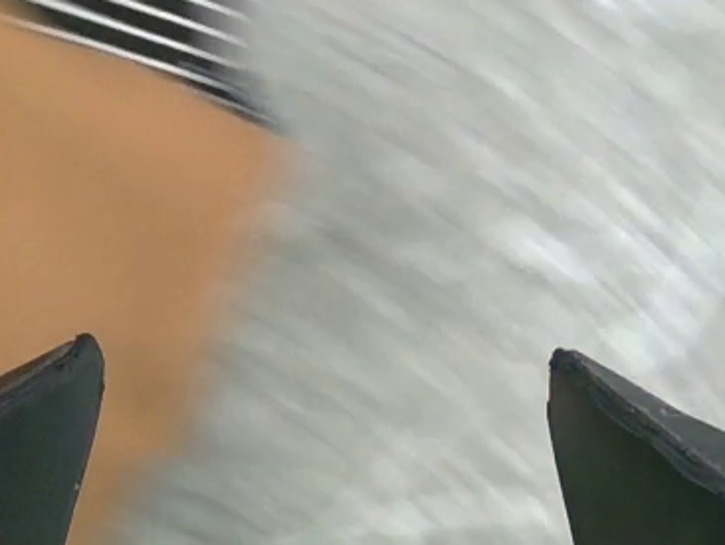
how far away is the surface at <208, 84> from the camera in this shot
Approximately 0.341 meters.
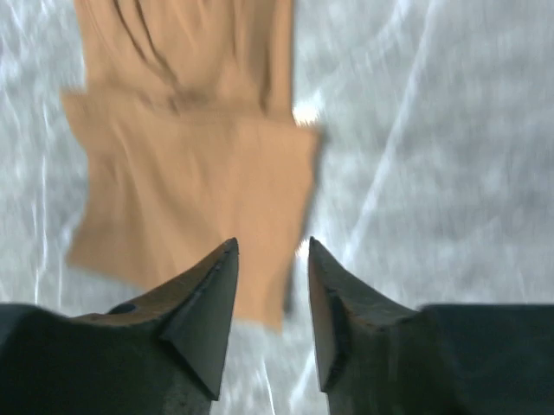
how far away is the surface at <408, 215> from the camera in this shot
Approximately 0.241 meters.
